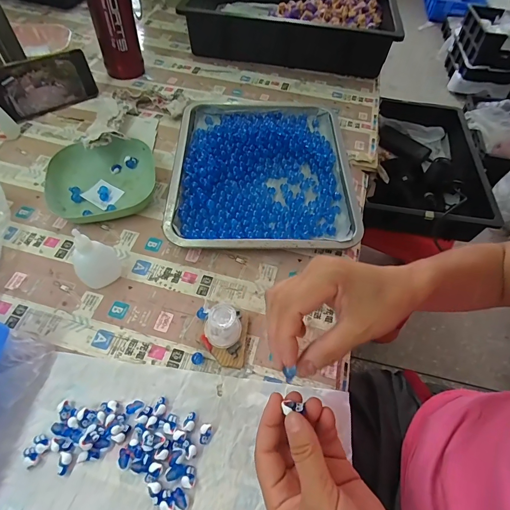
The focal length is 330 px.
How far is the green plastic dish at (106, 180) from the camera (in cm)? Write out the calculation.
Opposite edges: (44, 180), (155, 180)
Real span ≈ 15.9 cm
Span in the image = 155 − 44 = 111 px
Distance = focal length × real span ÷ span in the image = 330 × 15.9 ÷ 111 = 47.3 cm
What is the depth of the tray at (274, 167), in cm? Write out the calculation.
Opposite edges: (163, 217), (362, 217)
Real span ≈ 30.8 cm
Span in the image = 362 − 163 = 199 px
Distance = focal length × real span ÷ span in the image = 330 × 30.8 ÷ 199 = 51.1 cm
